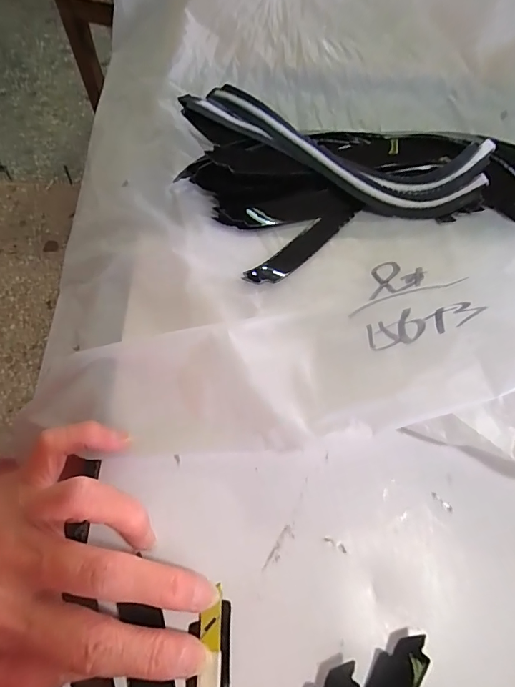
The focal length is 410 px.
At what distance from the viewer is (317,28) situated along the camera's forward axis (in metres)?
0.35

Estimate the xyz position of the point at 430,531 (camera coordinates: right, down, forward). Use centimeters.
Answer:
(8.4, 9.1, 19.9)

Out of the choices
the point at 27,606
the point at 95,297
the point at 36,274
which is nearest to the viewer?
the point at 27,606

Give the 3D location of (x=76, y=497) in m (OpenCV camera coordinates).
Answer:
(-0.074, 0.063, 0.167)

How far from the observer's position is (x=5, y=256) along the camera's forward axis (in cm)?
121.9

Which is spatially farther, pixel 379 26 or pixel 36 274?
pixel 36 274

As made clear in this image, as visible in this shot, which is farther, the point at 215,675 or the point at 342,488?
the point at 342,488

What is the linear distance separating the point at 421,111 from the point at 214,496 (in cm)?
31.7

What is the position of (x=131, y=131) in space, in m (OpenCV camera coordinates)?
(-0.094, -0.158, 0.305)

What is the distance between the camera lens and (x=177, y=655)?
168 mm

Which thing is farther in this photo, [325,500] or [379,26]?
[379,26]

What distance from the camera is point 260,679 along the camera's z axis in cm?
17.5

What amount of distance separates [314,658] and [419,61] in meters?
0.42

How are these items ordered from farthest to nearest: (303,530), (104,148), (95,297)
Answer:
(104,148) → (95,297) → (303,530)

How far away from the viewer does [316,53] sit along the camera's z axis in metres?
0.34

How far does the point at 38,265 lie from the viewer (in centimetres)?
118.8

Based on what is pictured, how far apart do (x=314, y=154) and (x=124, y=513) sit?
245 mm

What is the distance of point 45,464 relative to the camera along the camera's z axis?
0.630ft

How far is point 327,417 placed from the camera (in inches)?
7.54

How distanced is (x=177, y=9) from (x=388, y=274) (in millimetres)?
308

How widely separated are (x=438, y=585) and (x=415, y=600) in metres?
0.01

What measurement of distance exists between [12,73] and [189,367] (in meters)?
1.95

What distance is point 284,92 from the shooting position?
0.33 meters
